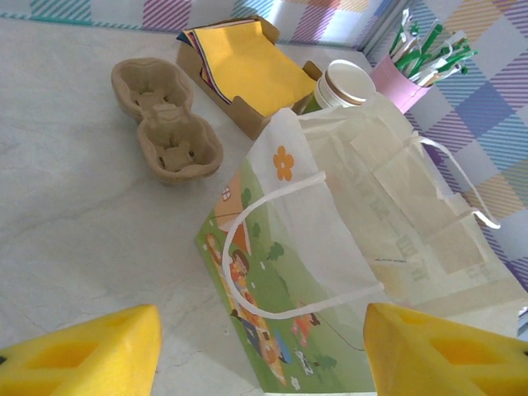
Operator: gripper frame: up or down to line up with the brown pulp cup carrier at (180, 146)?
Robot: down
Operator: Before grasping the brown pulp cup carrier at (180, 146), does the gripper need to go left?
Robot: yes
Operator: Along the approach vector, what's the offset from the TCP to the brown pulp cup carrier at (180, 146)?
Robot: approx. 40.0 centimetres
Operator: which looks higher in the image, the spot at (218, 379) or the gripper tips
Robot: the gripper tips
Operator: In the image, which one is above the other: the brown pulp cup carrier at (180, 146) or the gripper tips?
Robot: the brown pulp cup carrier at (180, 146)
